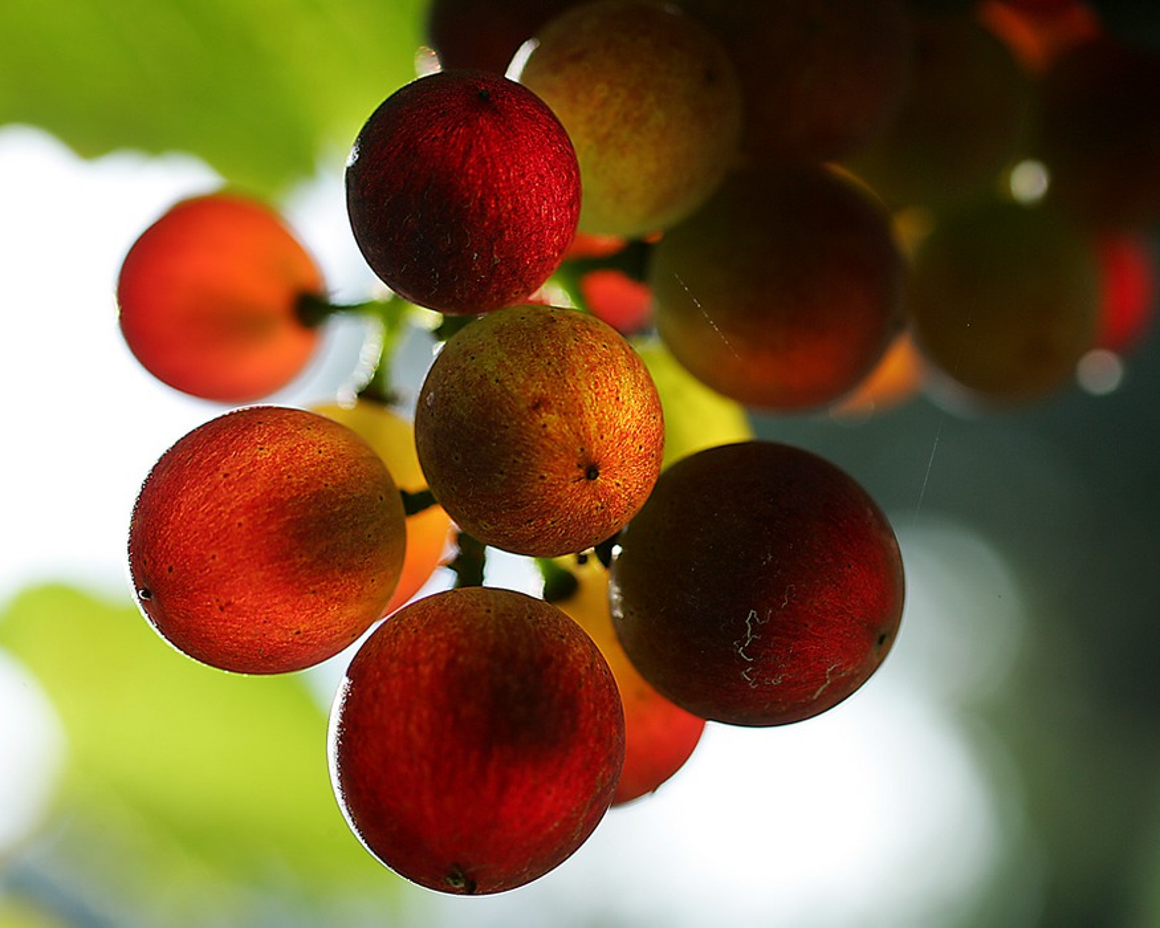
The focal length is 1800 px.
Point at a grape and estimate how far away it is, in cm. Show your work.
Pixel: (476, 739)
Edges: (428, 887), (524, 595)
Size in pixels = sqrt((524 - 428)^2 + (887 - 595)^2) = 307 px
Physical size: about 1.8 cm
Distance = focal length * physical size / size in pixels = 1800 * 1.8 / 307 = 10.6 cm
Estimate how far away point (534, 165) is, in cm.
10.6
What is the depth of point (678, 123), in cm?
12.4
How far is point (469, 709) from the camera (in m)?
0.102
